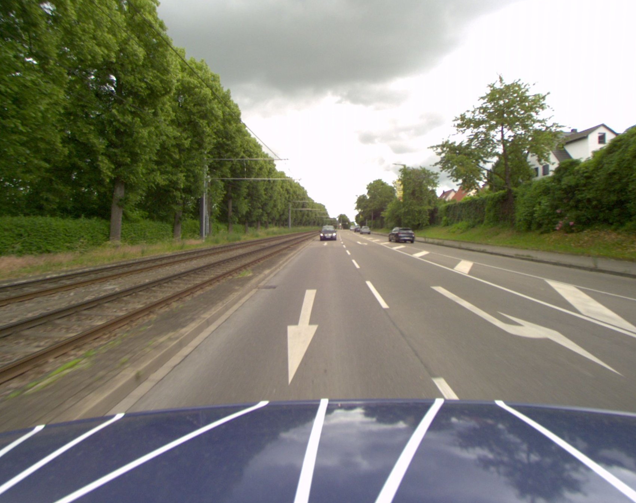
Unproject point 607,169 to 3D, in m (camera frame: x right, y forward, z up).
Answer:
(13.52, 15.38, 3.84)

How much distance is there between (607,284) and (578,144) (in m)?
39.2

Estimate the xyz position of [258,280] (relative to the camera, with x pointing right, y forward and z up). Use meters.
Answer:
(-1.73, 10.02, -0.82)

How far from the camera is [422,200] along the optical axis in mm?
47771

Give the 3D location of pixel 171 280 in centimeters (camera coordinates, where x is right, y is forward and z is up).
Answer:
(-466, 1103, -90)

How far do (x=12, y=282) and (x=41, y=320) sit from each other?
5.39 meters

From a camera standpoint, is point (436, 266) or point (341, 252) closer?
point (436, 266)

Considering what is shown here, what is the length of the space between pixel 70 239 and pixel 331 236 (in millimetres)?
24824

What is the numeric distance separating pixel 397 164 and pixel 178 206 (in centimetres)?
3662

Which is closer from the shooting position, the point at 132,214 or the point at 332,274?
the point at 332,274

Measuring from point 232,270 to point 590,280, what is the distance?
12795 mm

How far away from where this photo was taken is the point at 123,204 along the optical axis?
61.6 feet

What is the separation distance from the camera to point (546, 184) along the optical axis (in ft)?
70.4

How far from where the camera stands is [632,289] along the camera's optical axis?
895 cm

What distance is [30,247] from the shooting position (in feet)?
46.4

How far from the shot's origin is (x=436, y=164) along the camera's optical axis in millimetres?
27653

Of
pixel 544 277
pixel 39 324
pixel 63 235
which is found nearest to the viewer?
pixel 39 324

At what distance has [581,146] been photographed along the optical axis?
38472mm

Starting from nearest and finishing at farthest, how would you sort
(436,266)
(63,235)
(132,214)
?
(436,266) → (63,235) → (132,214)

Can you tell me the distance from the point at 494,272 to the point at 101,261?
52.9ft

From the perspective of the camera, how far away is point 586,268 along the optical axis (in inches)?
492

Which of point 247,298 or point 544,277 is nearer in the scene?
point 247,298

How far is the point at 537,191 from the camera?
73.6 feet
